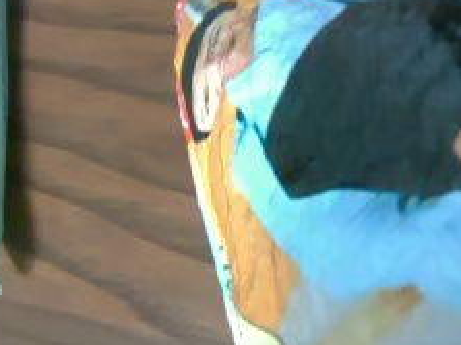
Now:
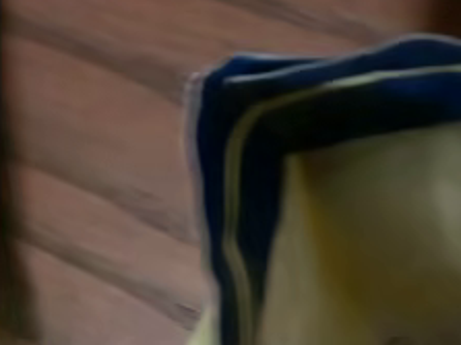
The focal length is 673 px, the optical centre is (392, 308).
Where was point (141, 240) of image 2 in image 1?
[89, 172]
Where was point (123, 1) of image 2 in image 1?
[76, 40]
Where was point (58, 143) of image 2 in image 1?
[48, 124]
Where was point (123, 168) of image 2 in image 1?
[78, 131]
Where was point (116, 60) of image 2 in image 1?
[74, 72]
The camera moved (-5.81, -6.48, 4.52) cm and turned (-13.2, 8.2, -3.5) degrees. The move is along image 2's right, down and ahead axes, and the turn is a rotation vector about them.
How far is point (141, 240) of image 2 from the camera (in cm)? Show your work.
In image 1: (89, 172)
Lens distortion: small
Without the rotation = (89, 172) rotated by (13.2, -8.2, 3.5) degrees = (-53, -46)
Disparity in y = -46 - 240 = -286 px
Pixels from centre = -46 - 308 = -354 px
Depth = (focal length * move down - pixels from centre * move ahead) / disparity = (673 * (-6.48) - (-354) * 4.52) / (-286) = (-4361.04 - (-1600.08)) / (-286) = -2760.96 / (-286) = 9.7 cm
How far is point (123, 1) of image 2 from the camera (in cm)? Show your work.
In image 1: (76, 40)
Lens distortion: small
Without the rotation = (76, 40) rotated by (13.2, -8.2, 3.5) degrees = (-83, -227)
Disparity in y = -227 - 1 = -228 px
Pixels from centre = -227 - 308 = -535 px
Depth = (focal length * move down - pixels from centre * move ahead) / disparity = (673 * (-6.48) - (-535) * 4.52) / (-228) = (-4361.04 - (-2418.2)) / (-228) = -1942.84 / (-228) = 8.5 cm
